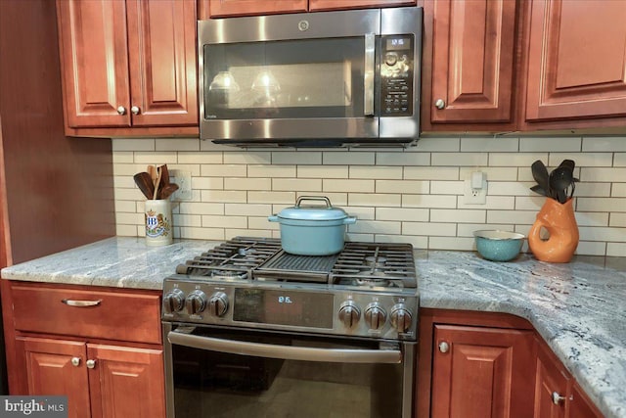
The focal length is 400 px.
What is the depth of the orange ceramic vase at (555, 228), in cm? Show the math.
Edges: (552, 198), (552, 263)
Physical span across the view ≈ 24.2 cm
Apparent span = 263 − 198 = 65 px
Distance from the camera = focal length × physical span / apparent span = 400 × 24.2 / 65 = 148.9 cm
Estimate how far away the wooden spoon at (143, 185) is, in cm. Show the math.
Edges: (140, 172), (151, 199)
Physical span across the view ≈ 13.5 cm
Apparent span = √((151 − 140)² + (199 − 172)²) = 29 px
Distance from the camera = focal length × physical span / apparent span = 400 × 13.5 / 29 = 186.2 cm
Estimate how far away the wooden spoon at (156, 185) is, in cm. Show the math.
Edges: (160, 166), (154, 199)
Physical span across the view ≈ 15.6 cm
Apparent span = √((160 − 154)² + (199 − 166)²) = 34 px
Distance from the camera = focal length × physical span / apparent span = 400 × 15.6 / 34 = 183.5 cm
